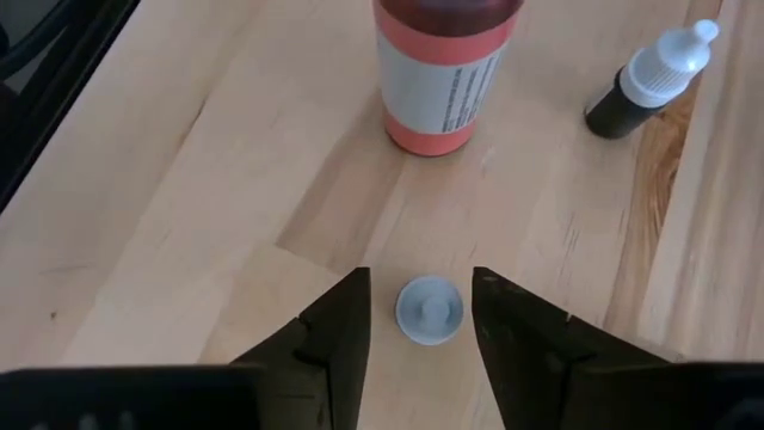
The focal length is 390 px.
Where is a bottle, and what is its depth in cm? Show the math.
Position in the image: (661, 69)
Edges: (633, 56), (673, 97)
Span in pixels = sqrt((673 - 633)^2 + (97 - 56)^2) = 57 px
Actual span ≈ 1.7 cm
Depth = focal length * actual span / span in pixels = 390 * 1.7 / 57 = 11.6 cm
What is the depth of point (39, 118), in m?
0.150
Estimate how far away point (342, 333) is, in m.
0.068
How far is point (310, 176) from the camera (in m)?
0.143
